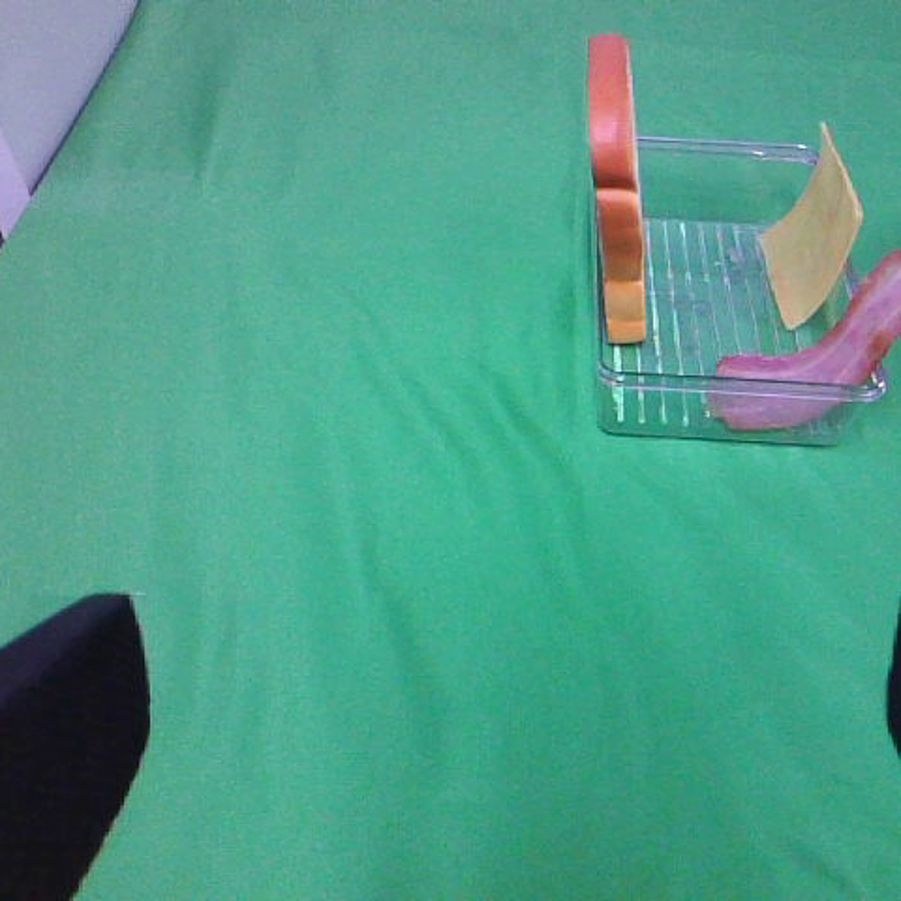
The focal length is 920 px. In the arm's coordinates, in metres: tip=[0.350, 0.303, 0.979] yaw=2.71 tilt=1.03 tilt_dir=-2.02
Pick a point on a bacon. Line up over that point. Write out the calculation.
Bacon: pixel (894, 295)
Going straight down, the gripper lands: below the image
Offset right in the image ≈ 0.183 m
Offset up in the image ≈ 0.257 m
Image right, in the arm's axes = (cos(yaw), sin(yaw)) = (cos(2.71), sin(2.71)) = (-0.908, 0.418)
Image up, in the arm's axes = (-sin(yaw), cos(yaw)) = (-0.418, -0.908)
Move = offset right · image right + offset up · image up = 0.183 · (-0.908, 0.418) + 0.257 · (-0.418, -0.908) = (-0.274, -0.157) m
Goal = tip + move = (0.350, 0.303) + (-0.274, -0.157) = (0.076, 0.146) m
Distance to move = √((-0.274)² + (-0.157)²) = 0.316 m
Lined up to begin with (within 0.02 m)? 0.316 ≥ 0.02, so no
